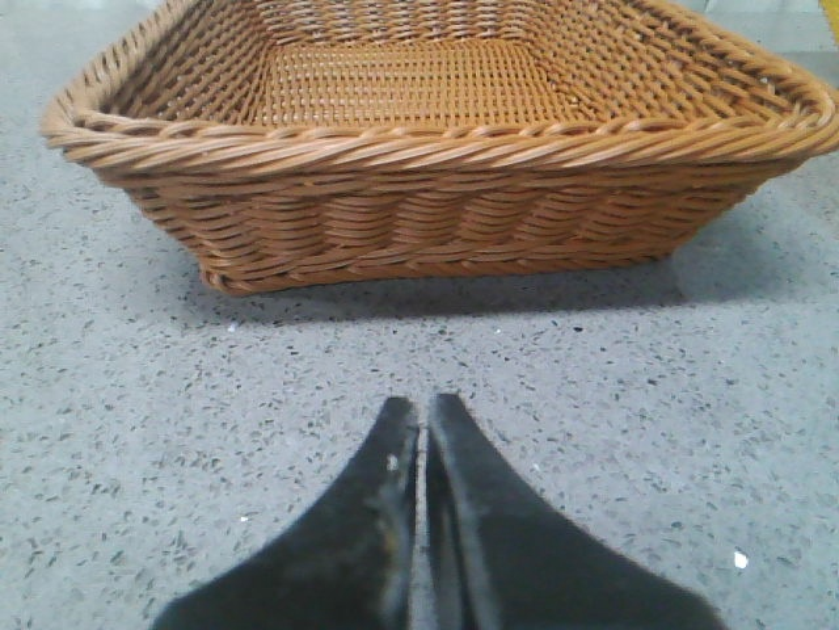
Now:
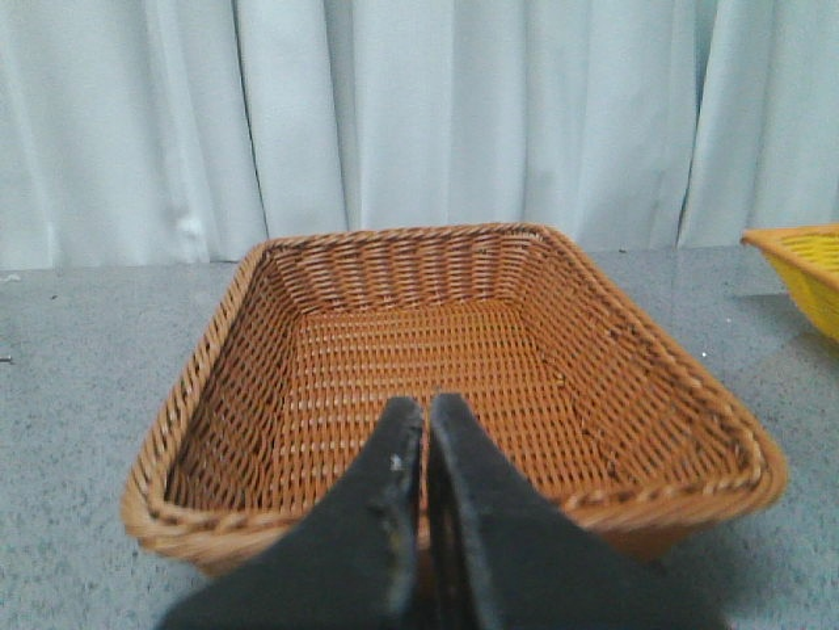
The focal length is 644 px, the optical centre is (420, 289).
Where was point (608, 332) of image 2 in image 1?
[639, 36]
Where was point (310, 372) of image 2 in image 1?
[286, 92]
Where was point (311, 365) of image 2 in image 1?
[288, 87]
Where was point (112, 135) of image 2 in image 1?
out of view
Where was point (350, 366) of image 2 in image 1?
[333, 88]
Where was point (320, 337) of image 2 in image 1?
[298, 65]
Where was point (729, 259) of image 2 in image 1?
[763, 22]
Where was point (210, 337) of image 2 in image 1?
[161, 14]
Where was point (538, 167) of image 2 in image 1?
out of view
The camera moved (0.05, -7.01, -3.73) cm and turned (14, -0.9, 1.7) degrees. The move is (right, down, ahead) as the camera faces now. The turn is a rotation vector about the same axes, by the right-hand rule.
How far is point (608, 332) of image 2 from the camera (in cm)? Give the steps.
In image 1: (639, 36)
Lens distortion: small
Corrected for the turn = (639, 36) rotated by (-14, 0.9, -1.7) degrees = (631, 198)
Shift in y = 198 - 332 = -134 px
Pixels from centre = 198 - 289 = -91 px
Depth = (focal length × move down - pixels from centre × move ahead) / shift = (644 × (-7.01) - (-91) × (-3.73)) / (-134) = (-4514.44 - 339.43) / (-134) = -4853.87 / (-134) = 36.2 cm
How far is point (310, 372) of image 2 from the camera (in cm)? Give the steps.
In image 1: (286, 92)
Lens distortion: small
Corrected for the turn = (286, 92) rotated by (-14, 0.9, -1.7) degrees = (299, 259)
Shift in y = 259 - 372 = -113 px
Pixels from centre = 259 - 289 = -30 px
Depth = (focal length × move down - pixels from centre × move ahead) / shift = (644 × (-7.01) - (-30) × (-3.73)) / (-113) = (-4514.44 - 111.9) / (-113) = -4626.34 / (-113) = 40.9 cm
